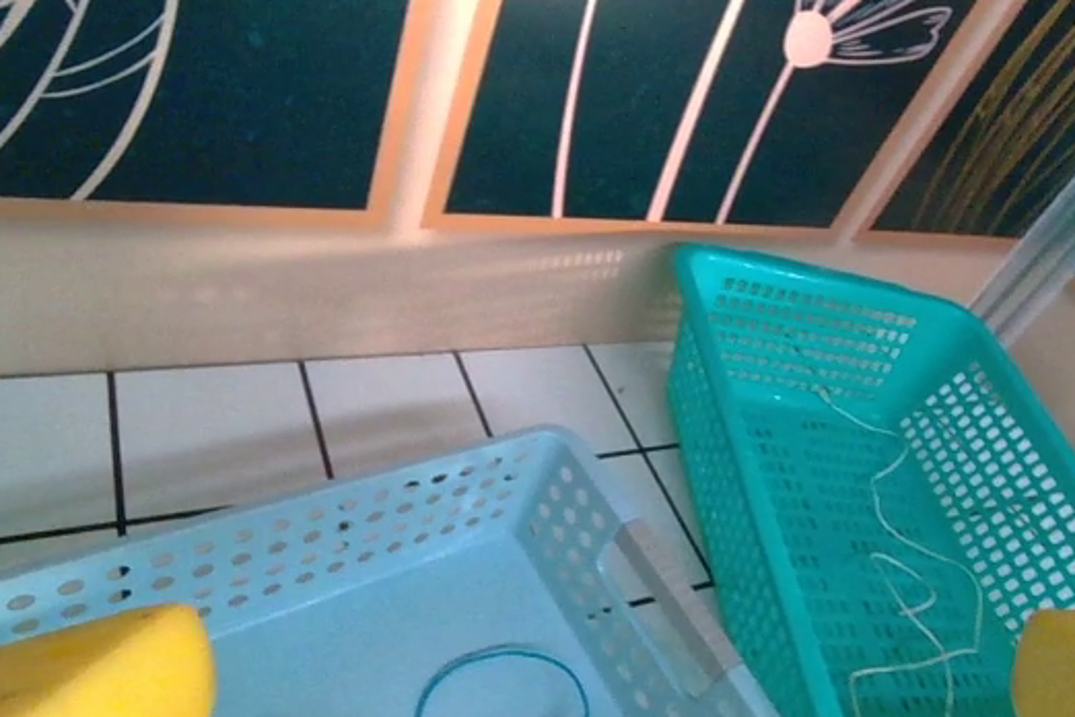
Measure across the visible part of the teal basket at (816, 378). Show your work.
True size ~ 34.0 cm
Opposite edges: (695, 247), (1010, 705)
Size in pixels = sqrt((1010 - 695)**2 + (705 - 247)**2) = 556 px
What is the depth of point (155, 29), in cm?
32.8
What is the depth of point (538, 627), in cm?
41.6
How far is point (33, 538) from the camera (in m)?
0.36
